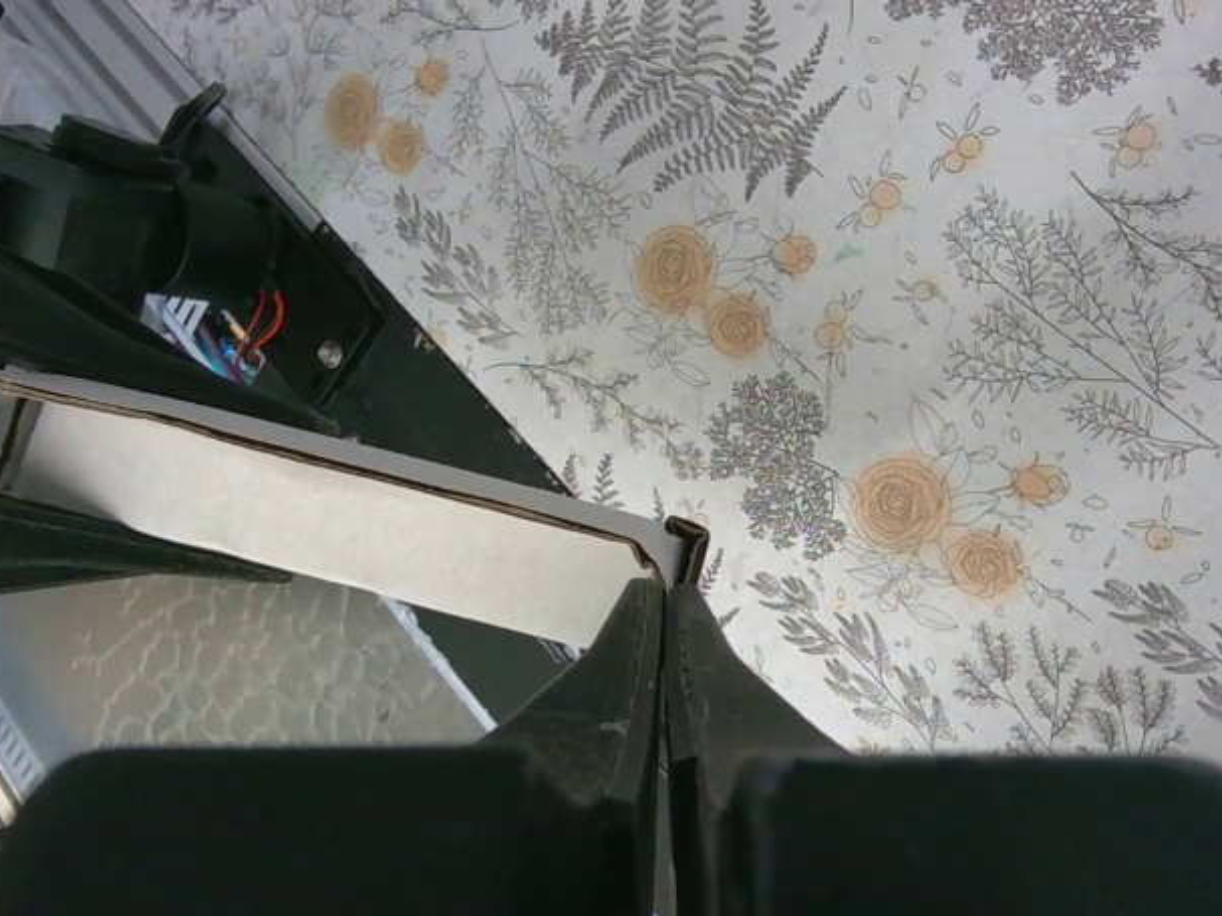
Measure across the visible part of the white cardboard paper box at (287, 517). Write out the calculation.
True size ≈ 2.5 cm
Endpoints: (275, 566), (310, 434)
Size in pixels = √((310 − 275)² + (566 − 434)²) = 137 px
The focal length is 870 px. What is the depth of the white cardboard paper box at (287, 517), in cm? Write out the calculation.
Depth = focal length × true size ÷ size in pixels = 870 × 2.5 ÷ 137 = 15.9 cm
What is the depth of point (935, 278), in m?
0.36
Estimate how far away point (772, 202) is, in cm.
38.1
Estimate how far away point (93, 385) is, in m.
0.15
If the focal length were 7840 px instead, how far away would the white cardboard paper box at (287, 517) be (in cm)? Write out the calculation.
Depth = focal length × true size ÷ size in pixels = 7840 × 2.5 ÷ 137 = 143.1 cm
